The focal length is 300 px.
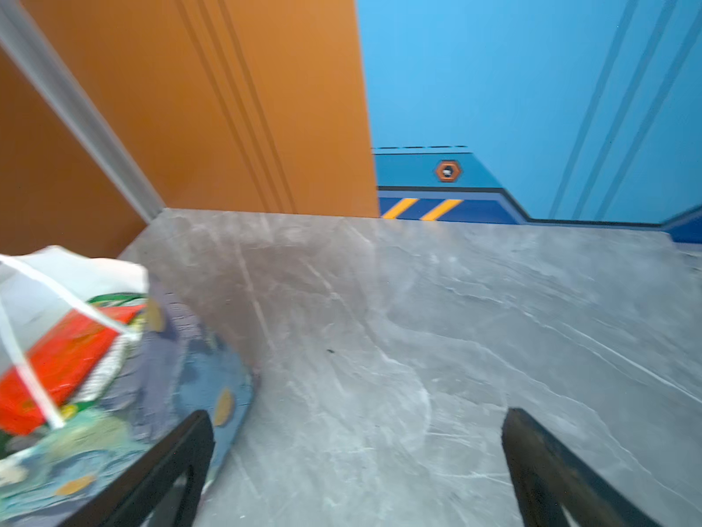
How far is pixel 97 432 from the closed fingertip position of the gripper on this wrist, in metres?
0.202

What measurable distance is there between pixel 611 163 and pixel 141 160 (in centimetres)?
94.3

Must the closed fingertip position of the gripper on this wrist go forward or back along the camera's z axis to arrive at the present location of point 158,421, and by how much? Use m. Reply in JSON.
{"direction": "forward", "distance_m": 0.145}

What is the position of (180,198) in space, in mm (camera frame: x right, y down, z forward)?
(-442, -158, 771)

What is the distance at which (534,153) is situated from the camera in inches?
18.24

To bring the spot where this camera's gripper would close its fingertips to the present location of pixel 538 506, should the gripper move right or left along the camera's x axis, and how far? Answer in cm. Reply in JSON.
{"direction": "right", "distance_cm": 5.0}

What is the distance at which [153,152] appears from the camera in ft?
2.229

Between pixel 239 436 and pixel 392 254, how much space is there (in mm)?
363

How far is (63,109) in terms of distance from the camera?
607 mm

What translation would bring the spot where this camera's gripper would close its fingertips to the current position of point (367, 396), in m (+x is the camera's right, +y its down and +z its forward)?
(0.022, 0.121, 0.312)

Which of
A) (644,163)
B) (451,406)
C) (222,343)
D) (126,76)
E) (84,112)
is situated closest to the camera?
(222,343)

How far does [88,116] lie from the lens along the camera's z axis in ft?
2.076

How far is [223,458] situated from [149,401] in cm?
20.9

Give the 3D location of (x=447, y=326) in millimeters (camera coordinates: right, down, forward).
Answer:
(148, 89, 453)

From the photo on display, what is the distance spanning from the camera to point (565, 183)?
0.484 m

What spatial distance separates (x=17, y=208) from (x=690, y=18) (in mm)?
1044

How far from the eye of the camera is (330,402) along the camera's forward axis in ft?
1.346

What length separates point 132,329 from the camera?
0.267m

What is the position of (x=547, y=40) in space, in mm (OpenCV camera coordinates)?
(249, -264, 363)

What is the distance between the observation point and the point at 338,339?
1.539 feet

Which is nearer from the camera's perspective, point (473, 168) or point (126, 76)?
point (473, 168)

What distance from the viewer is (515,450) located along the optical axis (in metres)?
0.088

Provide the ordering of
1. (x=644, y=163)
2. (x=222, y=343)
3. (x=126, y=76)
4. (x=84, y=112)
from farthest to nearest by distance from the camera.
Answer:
(x=84, y=112) > (x=126, y=76) > (x=644, y=163) > (x=222, y=343)

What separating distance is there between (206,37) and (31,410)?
505mm

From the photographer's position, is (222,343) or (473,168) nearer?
(222,343)

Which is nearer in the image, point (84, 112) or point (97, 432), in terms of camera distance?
point (97, 432)

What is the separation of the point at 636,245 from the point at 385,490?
537mm
